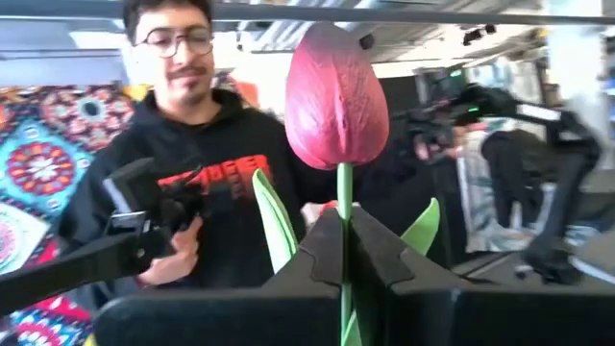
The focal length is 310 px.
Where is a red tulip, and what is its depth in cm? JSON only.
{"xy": [336, 116], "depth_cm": 9.9}
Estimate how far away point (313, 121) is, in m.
0.102
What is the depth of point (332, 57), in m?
0.103
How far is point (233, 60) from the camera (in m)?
3.507
